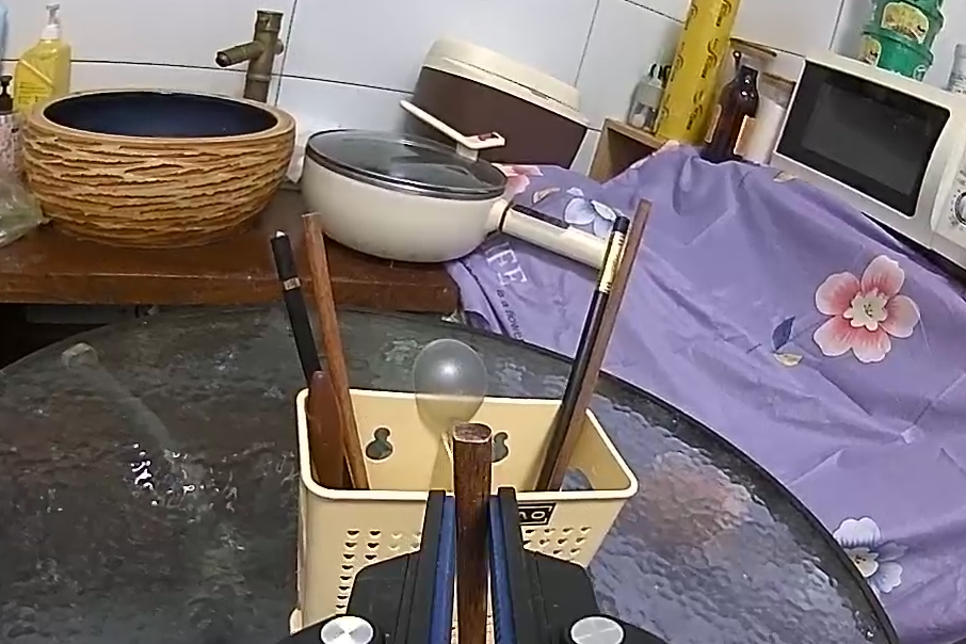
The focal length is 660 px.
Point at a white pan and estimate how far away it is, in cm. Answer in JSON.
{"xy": [403, 198], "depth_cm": 77.8}
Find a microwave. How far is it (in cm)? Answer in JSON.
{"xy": [894, 145], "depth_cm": 85.1}
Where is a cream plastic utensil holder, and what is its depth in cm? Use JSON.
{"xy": [377, 525], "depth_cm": 24.5}
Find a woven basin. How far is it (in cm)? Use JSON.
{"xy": [158, 166], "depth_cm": 64.6}
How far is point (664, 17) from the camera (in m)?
1.28
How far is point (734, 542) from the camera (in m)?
0.50
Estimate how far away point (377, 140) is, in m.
0.91
